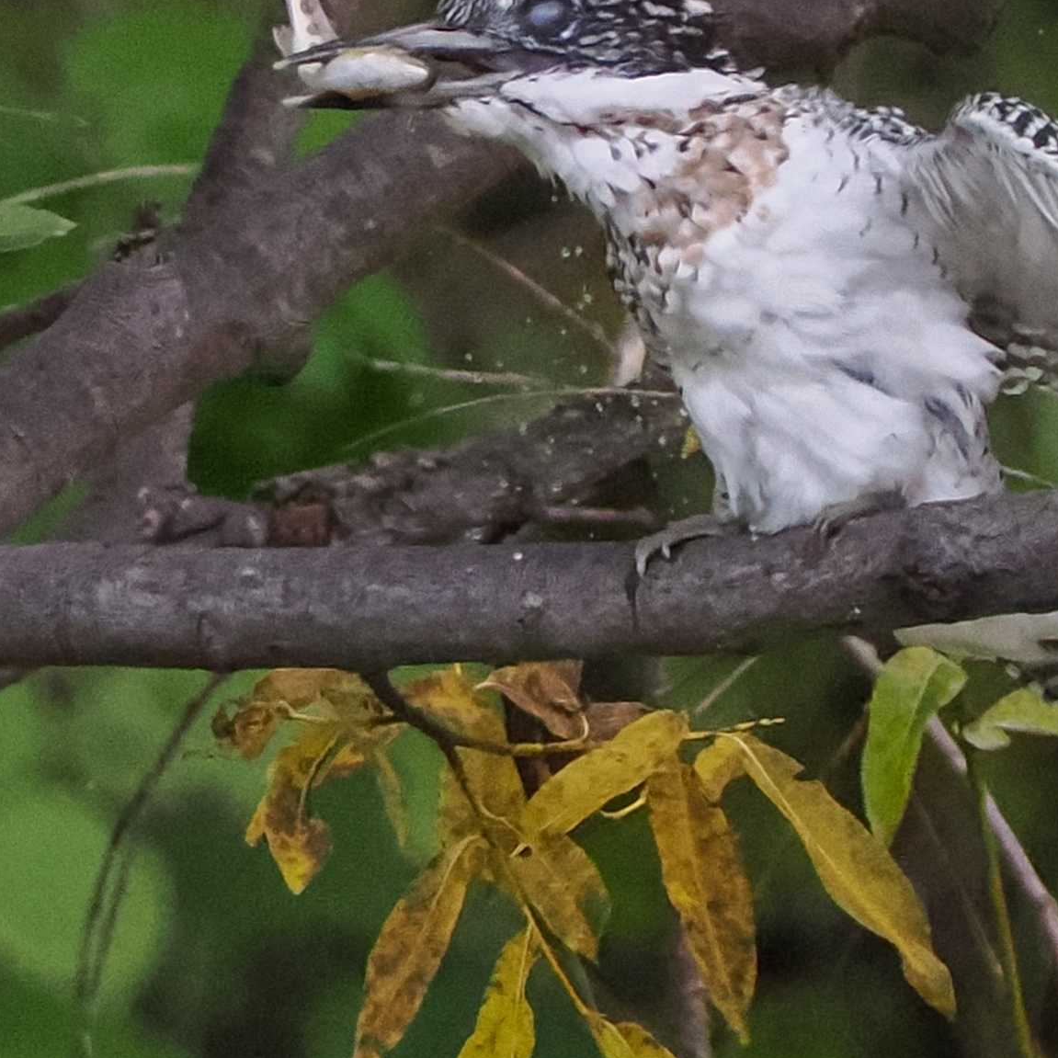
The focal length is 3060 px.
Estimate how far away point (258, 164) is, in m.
1.009
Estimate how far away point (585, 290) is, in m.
1.194
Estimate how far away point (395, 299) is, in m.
1.158
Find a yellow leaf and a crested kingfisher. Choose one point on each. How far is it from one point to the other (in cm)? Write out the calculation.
Yellow leaf: pixel (850, 865), depth ~ 84.0 cm
Crested kingfisher: pixel (841, 260), depth ~ 88.9 cm
Offset in the image plane ~ 16.9 cm
Depth offset = 88.9 - 84.0 = 4.9 cm
Distance = sqrt(offset in the image plane**2 + depth offset**2) = sqrt(16.9**2 + 4.9**2) = 17.6 cm
